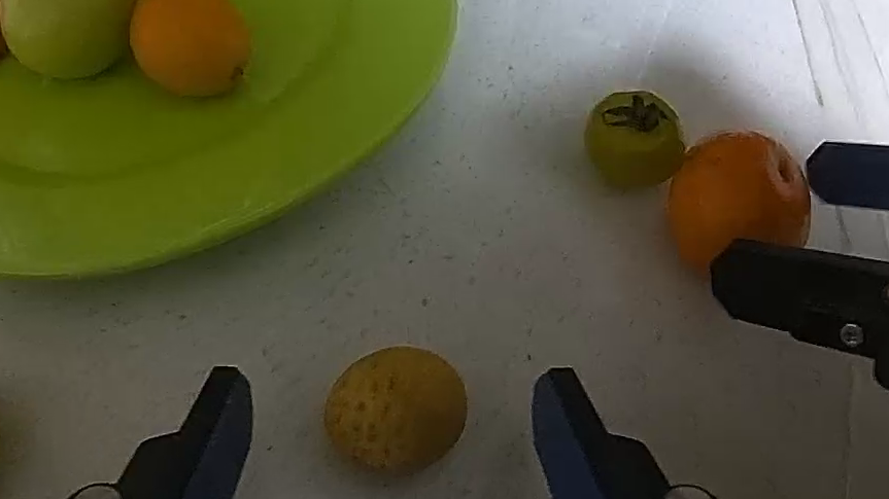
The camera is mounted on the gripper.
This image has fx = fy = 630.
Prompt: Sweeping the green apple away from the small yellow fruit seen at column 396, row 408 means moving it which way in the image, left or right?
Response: left

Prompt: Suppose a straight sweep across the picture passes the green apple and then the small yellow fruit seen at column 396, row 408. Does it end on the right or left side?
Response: right

